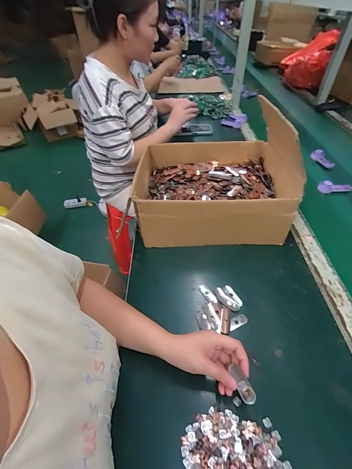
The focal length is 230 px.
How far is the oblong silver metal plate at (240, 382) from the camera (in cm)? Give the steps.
Opposite edges: (232, 363), (252, 405)
Actual size: about 6.6 cm
Apparent size = sqrt((252 - 232)^2 + (405 - 363)^2) = 47 px
Distance from the camera = focal length * actual size / apparent size = 230 * 6.6 / 47 = 32.3 cm
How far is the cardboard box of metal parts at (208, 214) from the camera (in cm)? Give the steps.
Opposite edges: (134, 174), (305, 173)
Actual size: about 46.2 cm
Apparent size = sqrt((305 - 134)^2 + (174 - 173)^2) = 171 px
Distance from the camera = focal length * actual size / apparent size = 230 * 46.2 / 171 = 62.1 cm
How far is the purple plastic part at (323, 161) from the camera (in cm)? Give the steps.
Opposite edges: (312, 151), (334, 166)
Actual size: about 9.3 cm
Apparent size = sqrt((334 - 312)^2 + (166 - 151)^2) = 27 px
Distance from the camera = focal length * actual size / apparent size = 230 * 9.3 / 27 = 79.2 cm
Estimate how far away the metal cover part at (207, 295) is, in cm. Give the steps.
Opposite edges: (200, 284), (216, 303)
Actual size: about 5.1 cm
Apparent size = sqrt((216 - 200)^2 + (303 - 284)^2) = 25 px
Distance from the camera = focal length * actual size / apparent size = 230 * 5.1 / 25 = 46.9 cm
